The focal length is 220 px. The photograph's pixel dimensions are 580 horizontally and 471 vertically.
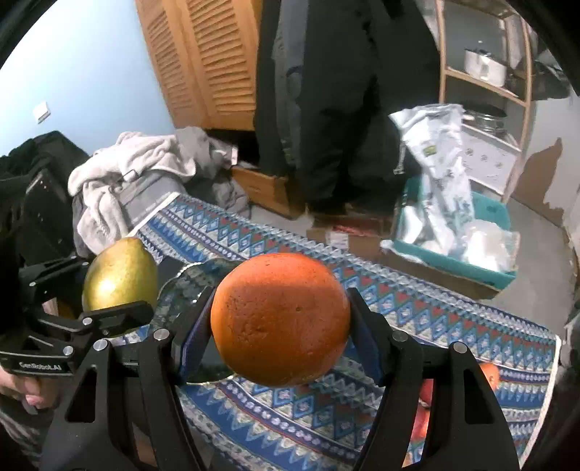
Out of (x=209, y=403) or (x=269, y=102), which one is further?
(x=269, y=102)

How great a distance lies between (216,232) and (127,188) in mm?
331

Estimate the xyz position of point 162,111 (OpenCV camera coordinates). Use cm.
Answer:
(-66.9, -69.9, 100.2)

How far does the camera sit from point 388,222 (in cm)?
72.0

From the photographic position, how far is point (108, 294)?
0.114 meters

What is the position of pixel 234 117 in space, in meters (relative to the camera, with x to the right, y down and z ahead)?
(-0.178, -0.457, 0.774)

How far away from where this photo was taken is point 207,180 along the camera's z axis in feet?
3.093

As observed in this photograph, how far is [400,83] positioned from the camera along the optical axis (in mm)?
372

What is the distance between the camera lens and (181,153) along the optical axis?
0.704m

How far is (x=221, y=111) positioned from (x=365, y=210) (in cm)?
70.4

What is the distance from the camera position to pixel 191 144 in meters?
0.799

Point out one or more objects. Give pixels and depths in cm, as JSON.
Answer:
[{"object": "orange", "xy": [281, 319], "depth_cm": 8.2}]

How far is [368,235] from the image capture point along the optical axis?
72.5 centimetres

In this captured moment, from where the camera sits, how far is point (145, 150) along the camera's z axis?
580mm

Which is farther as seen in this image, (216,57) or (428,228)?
(216,57)

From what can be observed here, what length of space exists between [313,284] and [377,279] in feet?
1.027

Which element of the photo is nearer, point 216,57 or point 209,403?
point 209,403

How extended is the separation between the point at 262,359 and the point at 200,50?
38.00 inches
